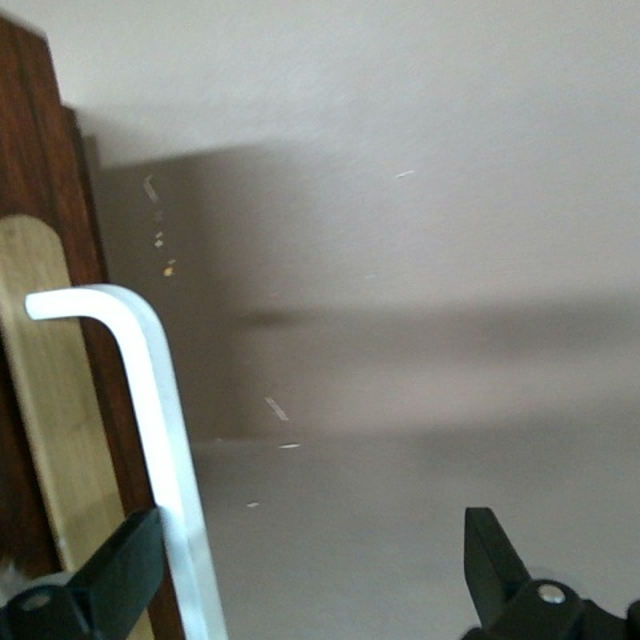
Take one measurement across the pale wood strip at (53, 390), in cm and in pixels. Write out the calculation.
Real size ≈ 2.5 cm
Endpoints: (18, 399), (93, 380)
Size in the image = √((93 − 18)² + (399 − 380)²) = 77 px
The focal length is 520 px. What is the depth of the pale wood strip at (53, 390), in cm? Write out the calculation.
Depth = focal length × real size / size in the image = 520 × 2.5 / 77 = 16.9 cm
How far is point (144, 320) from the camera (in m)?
0.145
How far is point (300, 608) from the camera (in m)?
0.336
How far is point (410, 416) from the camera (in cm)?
29.7
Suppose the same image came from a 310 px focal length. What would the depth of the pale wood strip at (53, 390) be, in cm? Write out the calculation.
Depth = focal length × real size / size in the image = 310 × 2.5 / 77 = 10.1 cm
